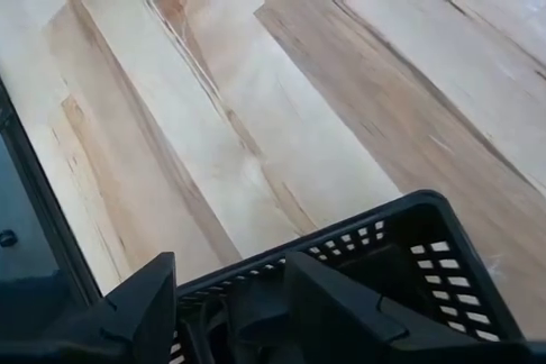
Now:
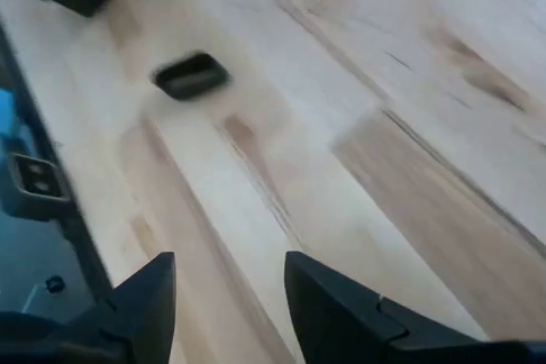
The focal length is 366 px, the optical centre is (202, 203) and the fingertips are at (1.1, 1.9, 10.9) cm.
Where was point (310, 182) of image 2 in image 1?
[236, 51]
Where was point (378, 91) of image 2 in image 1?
out of view
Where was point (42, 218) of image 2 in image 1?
out of view
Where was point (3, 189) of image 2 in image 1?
out of view
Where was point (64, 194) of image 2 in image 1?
out of view
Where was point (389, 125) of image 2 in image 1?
out of view
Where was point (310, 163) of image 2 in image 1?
[237, 33]
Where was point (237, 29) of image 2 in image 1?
out of view
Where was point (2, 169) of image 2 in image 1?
out of view
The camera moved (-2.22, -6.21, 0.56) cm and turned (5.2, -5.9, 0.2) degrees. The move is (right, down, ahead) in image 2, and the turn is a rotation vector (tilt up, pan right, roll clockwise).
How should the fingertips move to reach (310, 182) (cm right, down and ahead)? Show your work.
Match in image 1: (236, 51)
Lens distortion: small
Corrected for the turn = (236, 51) rotated by (-5.2, 5.9, -0.2) degrees = (272, 87)
Shift in y = 87 - 182 = -95 px
Pixels from centre = 87 - 203 = -116 px
Depth = (focal length · move down - pixels from centre · move ahead) / shift = (366 · (-6.21) - (-116) · 0.56) / (-95) = (-2272.86 - (-64.96)) / (-95) = -2207.9 / (-95) = 23.2 cm
Right of the camera = (x - centre x) · depth / focal length = (310 - 202) · 23.2 / 366 = 6.8 cm
Down from the camera = (y - centre y) · depth / focal length = (182 - 203) · 23.2 / 366 = -1.3 cm
From the fingertips = (right, down, depth) - fingertips = (6.8, -1.3, 23.2) - (1.1, 1.9, 10.9) = (5.7, -3.2, 12.3) cm
Between the fingers? no
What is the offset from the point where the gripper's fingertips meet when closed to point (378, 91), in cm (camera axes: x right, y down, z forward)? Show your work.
Match in image 1: out of view, so can't triangulate
Depth by eye ≈ 21.3 cm
Right of the camera = (x - centre x) · depth / focal length = (378 - 202) · 21.3 / 366 = 10.2 cm
Down from the camera = (y - centre y) · depth / focal length = (91 - 203) · 21.3 / 366 = -6.5 cm
From the fingertips = (right, down, depth) - fingertips = (10.2, -6.5, 21.3) - (1.1, 1.9, 10.9) = (9.1, -8.4, 10.4) cm
Between the fingers? no
